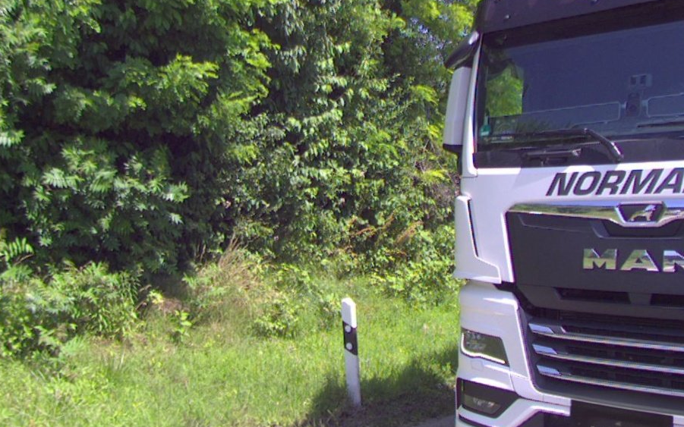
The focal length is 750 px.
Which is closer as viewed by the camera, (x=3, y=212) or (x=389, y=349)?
(x=3, y=212)

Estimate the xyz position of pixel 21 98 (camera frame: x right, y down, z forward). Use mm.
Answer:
(-3069, -1071, 6929)

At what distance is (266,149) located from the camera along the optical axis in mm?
10854

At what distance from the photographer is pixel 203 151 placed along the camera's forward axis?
968 cm

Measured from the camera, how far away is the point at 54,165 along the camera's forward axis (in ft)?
26.0

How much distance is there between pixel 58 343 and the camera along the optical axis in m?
6.64

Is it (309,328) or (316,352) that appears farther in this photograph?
(309,328)

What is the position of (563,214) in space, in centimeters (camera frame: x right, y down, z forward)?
(135, 1, 490)

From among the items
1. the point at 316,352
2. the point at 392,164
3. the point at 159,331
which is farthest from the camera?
the point at 392,164

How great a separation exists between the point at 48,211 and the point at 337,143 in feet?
18.3

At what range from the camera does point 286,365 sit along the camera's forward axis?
8413mm

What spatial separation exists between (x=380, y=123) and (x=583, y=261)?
8509 millimetres

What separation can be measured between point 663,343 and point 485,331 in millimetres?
1195

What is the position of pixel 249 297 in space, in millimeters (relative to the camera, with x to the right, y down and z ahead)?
(-1229, 1064, 9816)

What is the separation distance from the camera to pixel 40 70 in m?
7.97

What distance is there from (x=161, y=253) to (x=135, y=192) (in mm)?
857

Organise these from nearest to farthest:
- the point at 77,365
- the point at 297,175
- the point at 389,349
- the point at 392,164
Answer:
the point at 77,365 < the point at 389,349 < the point at 297,175 < the point at 392,164

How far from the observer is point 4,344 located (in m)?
6.75

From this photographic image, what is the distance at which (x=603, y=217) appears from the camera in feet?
15.5

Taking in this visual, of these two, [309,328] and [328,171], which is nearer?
[309,328]

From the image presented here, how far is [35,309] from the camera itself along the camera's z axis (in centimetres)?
683

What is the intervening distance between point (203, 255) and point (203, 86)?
2.85m

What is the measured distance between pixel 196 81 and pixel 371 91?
5711 mm
